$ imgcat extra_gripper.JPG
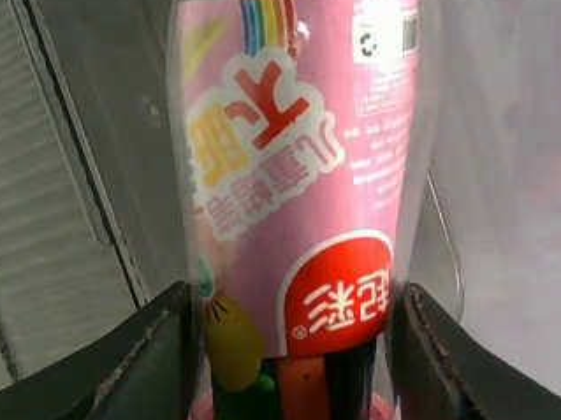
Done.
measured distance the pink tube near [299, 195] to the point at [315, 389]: 3.5 cm
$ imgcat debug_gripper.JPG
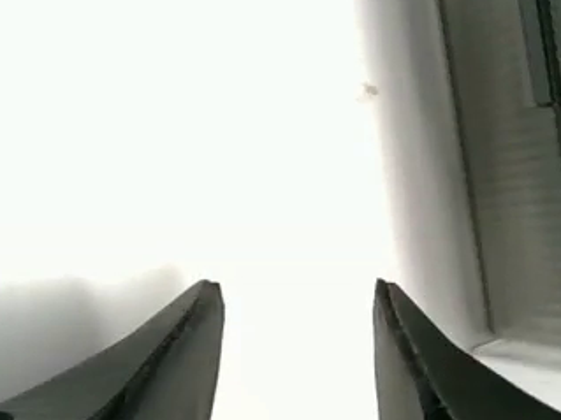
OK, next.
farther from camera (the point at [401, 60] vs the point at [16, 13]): The point at [401, 60]
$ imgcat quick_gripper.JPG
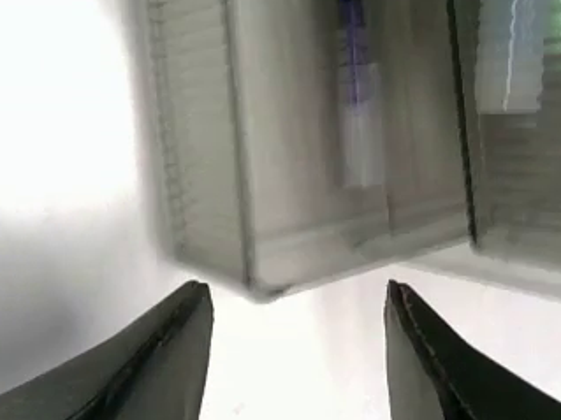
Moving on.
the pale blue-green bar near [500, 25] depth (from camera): 19.1 cm
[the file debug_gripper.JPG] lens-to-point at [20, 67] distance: 20.2 cm
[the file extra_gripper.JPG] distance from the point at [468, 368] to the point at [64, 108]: 10.5 cm
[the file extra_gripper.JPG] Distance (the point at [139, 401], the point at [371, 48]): 6.5 cm
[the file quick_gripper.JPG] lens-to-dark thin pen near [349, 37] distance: 26.0 cm
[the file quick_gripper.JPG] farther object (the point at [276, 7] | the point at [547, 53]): The point at [276, 7]
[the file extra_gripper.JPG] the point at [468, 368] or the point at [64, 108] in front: The point at [468, 368]
